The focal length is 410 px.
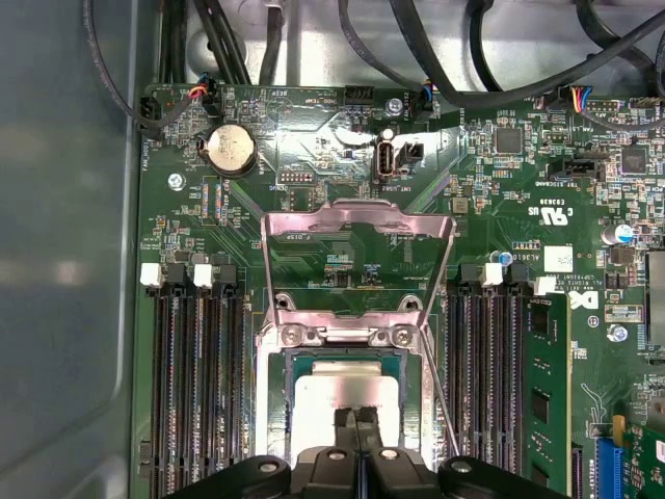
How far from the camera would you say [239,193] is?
7.09 inches

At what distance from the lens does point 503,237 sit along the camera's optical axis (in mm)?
183

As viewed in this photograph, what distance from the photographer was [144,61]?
0.18 meters

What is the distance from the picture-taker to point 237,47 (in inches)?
7.61

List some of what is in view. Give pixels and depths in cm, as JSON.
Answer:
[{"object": "load plate", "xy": [358, 215], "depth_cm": 12.4}, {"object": "cpu", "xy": [323, 399], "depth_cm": 17.0}, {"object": "motherboard", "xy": [313, 146], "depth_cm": 18.2}, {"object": "socket", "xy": [275, 417], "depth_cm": 17.5}]

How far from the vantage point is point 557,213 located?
0.604 feet

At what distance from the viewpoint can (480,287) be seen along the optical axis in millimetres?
176

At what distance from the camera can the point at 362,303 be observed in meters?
0.18

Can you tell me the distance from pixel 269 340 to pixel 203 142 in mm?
88

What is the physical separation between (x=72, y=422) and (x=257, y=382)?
0.07 m

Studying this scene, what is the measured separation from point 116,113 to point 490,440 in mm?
207

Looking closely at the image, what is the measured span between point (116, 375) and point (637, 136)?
25.1 cm

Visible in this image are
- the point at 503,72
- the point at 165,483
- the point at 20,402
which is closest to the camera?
the point at 20,402

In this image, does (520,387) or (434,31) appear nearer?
(520,387)

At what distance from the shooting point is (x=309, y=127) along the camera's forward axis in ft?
0.60

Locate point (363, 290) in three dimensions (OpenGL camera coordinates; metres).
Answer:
(0.014, -0.015, -0.180)

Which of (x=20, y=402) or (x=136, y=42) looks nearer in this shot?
(x=20, y=402)

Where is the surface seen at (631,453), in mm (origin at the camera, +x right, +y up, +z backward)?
(122, -80, -165)
